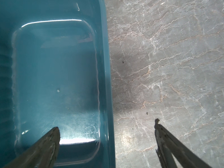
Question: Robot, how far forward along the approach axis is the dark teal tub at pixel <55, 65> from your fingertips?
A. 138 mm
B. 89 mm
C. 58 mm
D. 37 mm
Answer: B

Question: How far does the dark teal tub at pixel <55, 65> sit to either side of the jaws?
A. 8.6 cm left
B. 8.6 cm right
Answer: A

